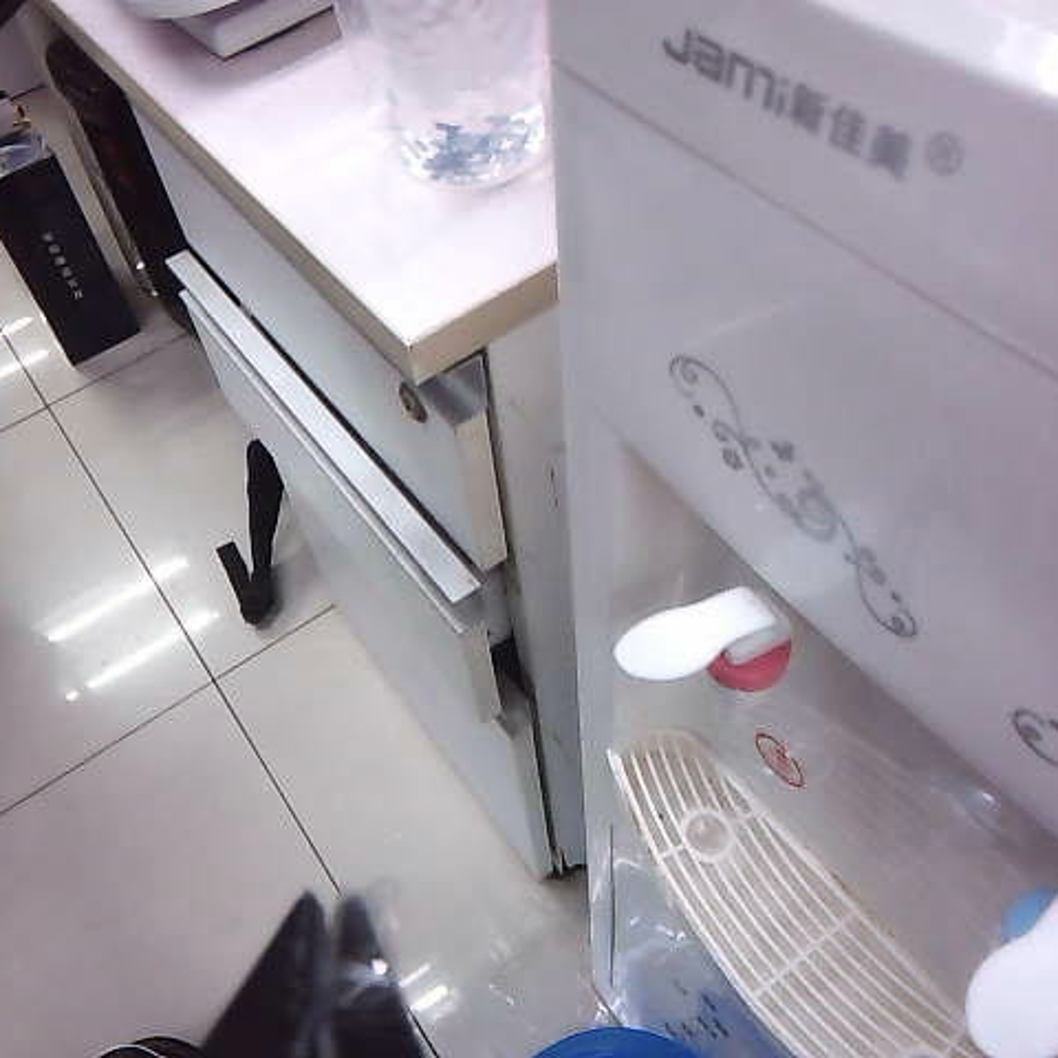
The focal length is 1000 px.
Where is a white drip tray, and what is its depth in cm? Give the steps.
Location: (814, 968)
Opposite edges: (726, 970), (828, 873)
Span in the image = sqrt((828 - 726)^2 + (970 - 873)^2) = 141 px
Actual span ≈ 6.1 cm
Distance = focal length * actual span / span in the image = 1000 * 6.1 / 141 = 43.3 cm
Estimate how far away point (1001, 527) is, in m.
0.19
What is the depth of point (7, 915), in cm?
109.9
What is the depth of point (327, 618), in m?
1.27
